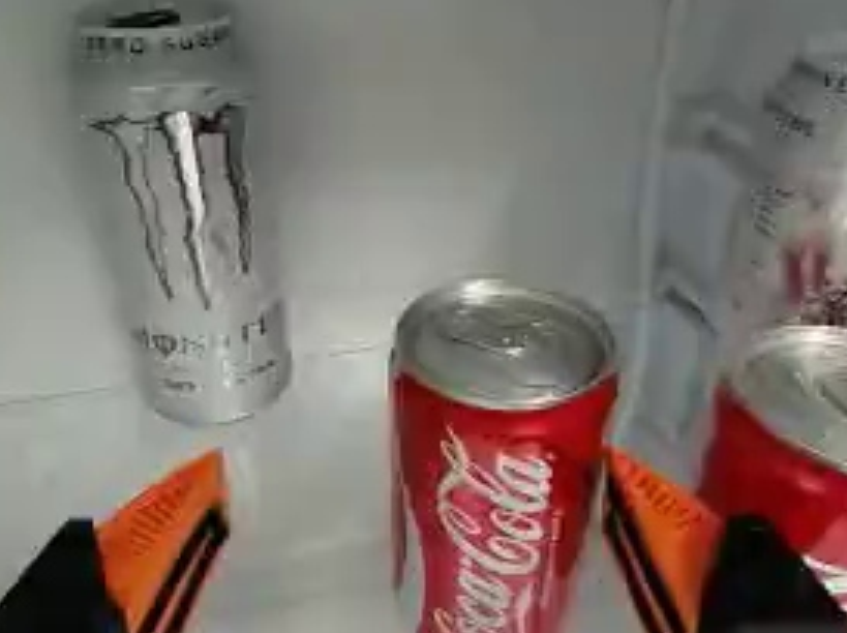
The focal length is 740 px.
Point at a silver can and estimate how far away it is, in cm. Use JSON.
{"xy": [162, 79], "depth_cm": 23.5}
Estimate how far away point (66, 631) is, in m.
0.12
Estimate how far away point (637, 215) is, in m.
0.38
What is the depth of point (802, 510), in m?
0.15
